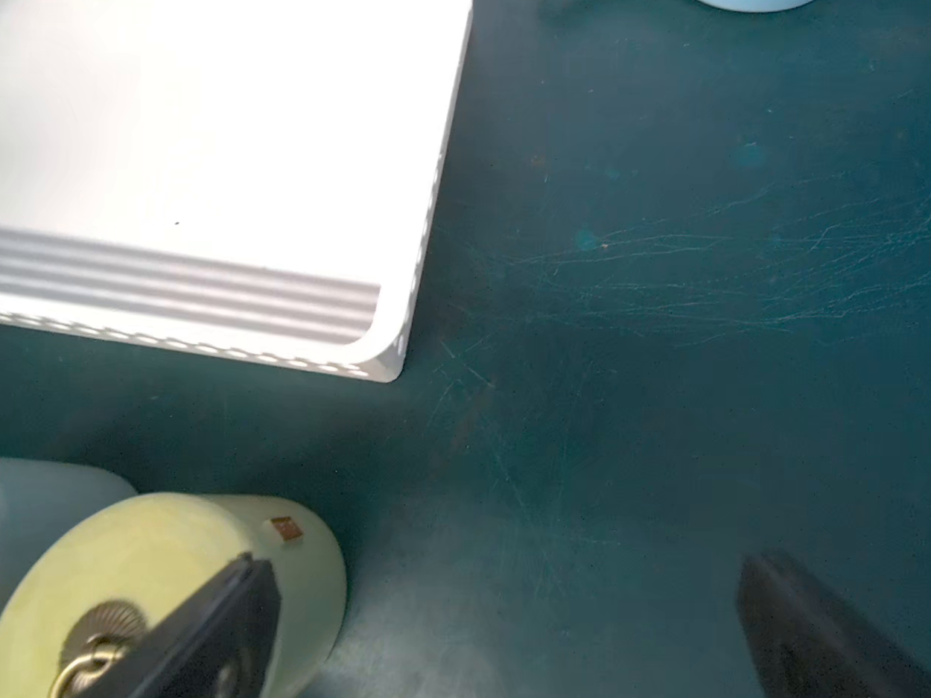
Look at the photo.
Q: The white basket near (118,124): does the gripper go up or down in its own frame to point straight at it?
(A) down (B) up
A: B
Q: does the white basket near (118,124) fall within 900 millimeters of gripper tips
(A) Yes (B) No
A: A
